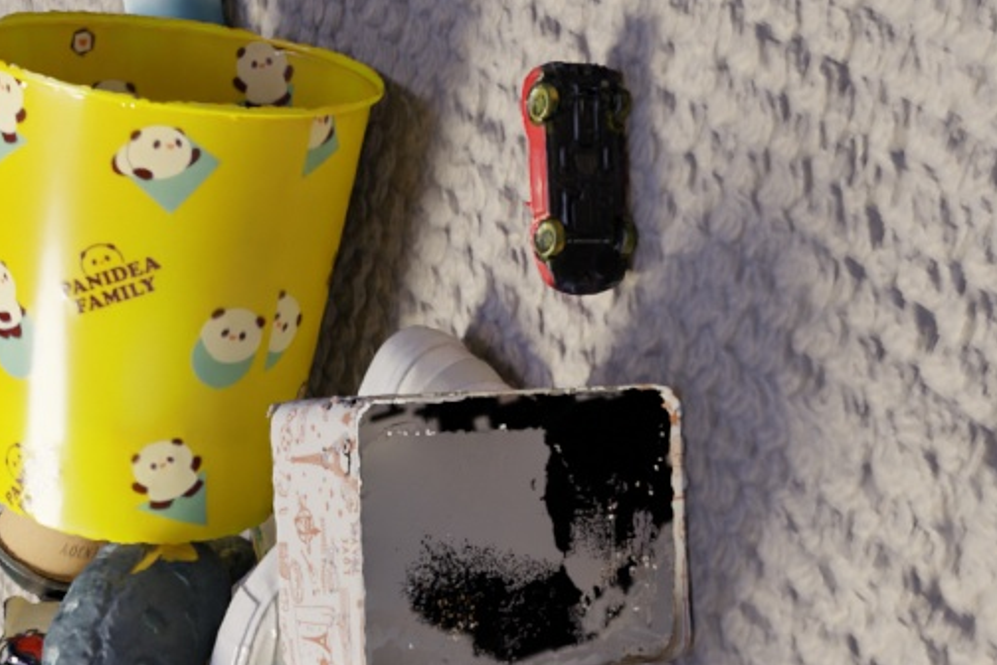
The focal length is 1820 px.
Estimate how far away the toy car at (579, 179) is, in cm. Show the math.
Edges: (573, 61), (583, 296)
True size ≈ 10.7 cm
Apparent size = sqrt((583 - 573)^2 + (296 - 61)^2) = 235 px
Depth = focal length * true size / apparent size = 1820 * 10.7 / 235 = 82.9 cm
